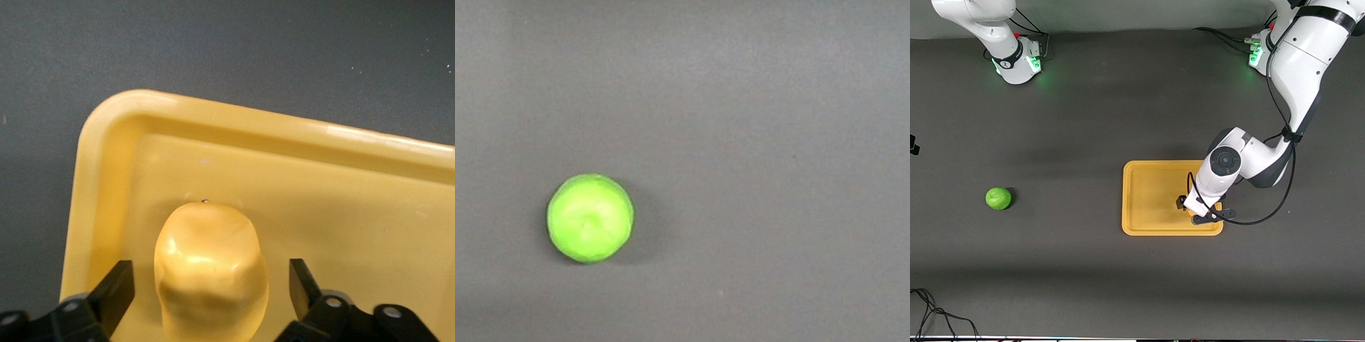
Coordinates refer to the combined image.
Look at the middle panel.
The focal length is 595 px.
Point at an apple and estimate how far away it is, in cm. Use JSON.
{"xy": [590, 219], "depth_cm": 49.8}
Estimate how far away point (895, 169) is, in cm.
56.0
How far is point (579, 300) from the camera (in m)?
0.59
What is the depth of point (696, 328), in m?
0.59
